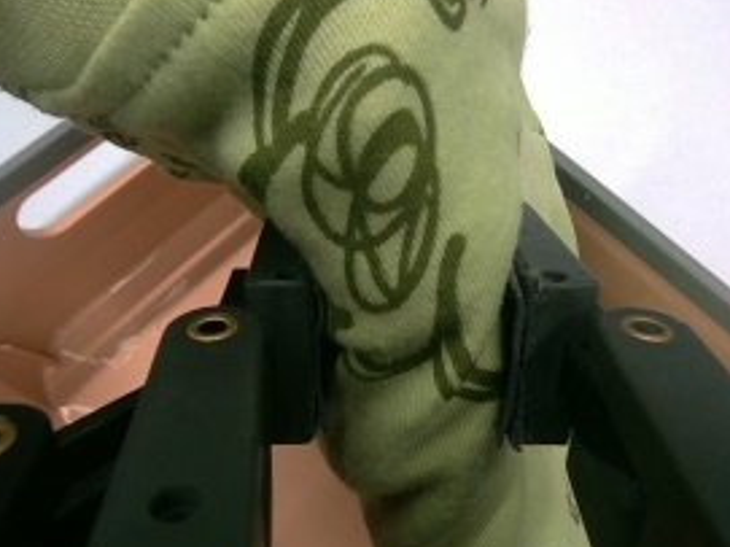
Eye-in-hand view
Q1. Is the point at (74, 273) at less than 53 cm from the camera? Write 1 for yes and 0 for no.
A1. 1

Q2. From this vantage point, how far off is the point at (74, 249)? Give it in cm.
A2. Approx. 22.1 cm

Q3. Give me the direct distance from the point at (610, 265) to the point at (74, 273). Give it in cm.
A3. Approx. 19.7 cm

